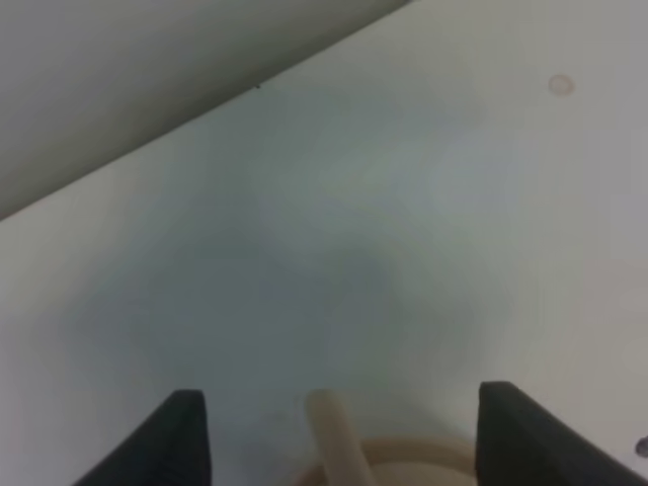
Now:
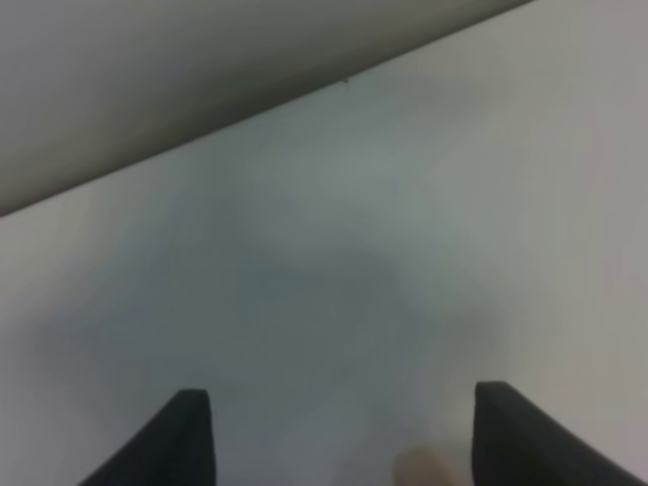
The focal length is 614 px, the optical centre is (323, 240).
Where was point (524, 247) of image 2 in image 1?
[449, 214]
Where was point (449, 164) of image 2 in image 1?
[377, 148]
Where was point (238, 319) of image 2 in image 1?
[201, 304]
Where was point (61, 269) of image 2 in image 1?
[44, 277]
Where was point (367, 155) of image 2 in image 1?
[304, 148]
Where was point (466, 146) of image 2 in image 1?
[391, 130]
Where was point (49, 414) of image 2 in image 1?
[44, 403]
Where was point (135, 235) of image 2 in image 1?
[105, 241]
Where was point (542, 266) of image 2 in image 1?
[465, 229]
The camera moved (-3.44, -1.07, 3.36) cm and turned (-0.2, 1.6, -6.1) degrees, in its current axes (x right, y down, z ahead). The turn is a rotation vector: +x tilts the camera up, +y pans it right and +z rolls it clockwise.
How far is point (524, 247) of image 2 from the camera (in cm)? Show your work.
Match in image 1: (449, 214)
Lens distortion: small
Without the rotation = (449, 214) rotated by (0.2, -1.6, 6.1) degrees = (433, 225)
Disparity in x = 433 - 524 = -91 px
Pixels from centre = 433 - 323 = 110 px
Depth = (focal length · move right - pixels from centre · move ahead) / disparity = (614 · (-3.44) - 110 · 3.36) / (-91) = (-2112.16 - 369.6) / (-91) = -2481.76 / (-91) = 27.3 cm
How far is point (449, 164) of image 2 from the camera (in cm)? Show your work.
Match in image 1: (377, 148)
Lens distortion: small
Without the rotation = (377, 148) rotated by (0.2, -1.6, 6.1) degrees = (369, 151)
Disparity in x = 369 - 449 = -80 px
Pixels from centre = 369 - 323 = 46 px
Depth = (focal length · move right - pixels from centre · move ahead) / disparity = (614 · (-3.44) - 46 · 3.36) / (-80) = (-2112.16 - 154.56) / (-80) = -2266.72 / (-80) = 28.3 cm
